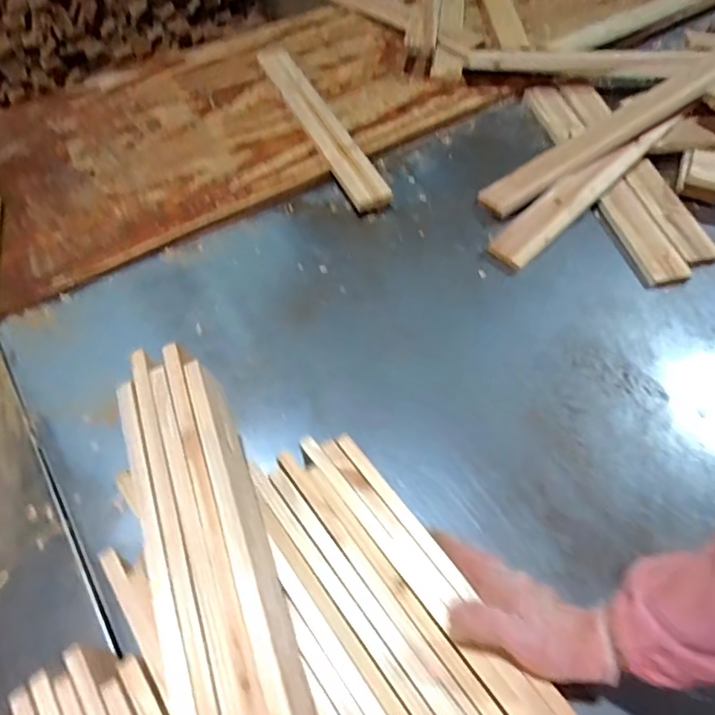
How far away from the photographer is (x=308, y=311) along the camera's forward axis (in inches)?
29.27

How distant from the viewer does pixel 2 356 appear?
0.670 meters

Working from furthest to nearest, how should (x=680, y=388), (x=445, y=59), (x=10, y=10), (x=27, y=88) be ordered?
(x=27, y=88) → (x=10, y=10) → (x=445, y=59) → (x=680, y=388)

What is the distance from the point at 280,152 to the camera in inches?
35.14

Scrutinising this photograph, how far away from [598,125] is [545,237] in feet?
0.803

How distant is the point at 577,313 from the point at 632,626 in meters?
0.421

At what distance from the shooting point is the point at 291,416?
649 mm

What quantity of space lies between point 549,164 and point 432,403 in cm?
44.0

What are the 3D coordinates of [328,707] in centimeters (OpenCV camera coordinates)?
(-2.3, 28.0, 43.3)

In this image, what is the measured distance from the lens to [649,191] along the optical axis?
0.841 metres

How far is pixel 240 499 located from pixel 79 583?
23.5cm

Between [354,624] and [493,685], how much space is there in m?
0.123

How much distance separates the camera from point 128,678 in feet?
1.445

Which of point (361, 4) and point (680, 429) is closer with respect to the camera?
point (680, 429)

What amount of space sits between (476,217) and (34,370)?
0.653 metres

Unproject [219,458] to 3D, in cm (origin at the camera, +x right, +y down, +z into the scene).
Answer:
(-11.8, 8.6, 46.2)

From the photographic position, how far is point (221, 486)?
1.479ft

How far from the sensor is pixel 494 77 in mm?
989

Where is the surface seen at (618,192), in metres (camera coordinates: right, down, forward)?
(0.406, -0.256, 0.840)

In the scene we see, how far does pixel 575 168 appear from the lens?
2.705ft

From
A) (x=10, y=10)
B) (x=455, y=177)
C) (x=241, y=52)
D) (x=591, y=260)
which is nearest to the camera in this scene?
(x=591, y=260)

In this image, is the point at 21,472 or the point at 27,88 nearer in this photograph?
the point at 21,472
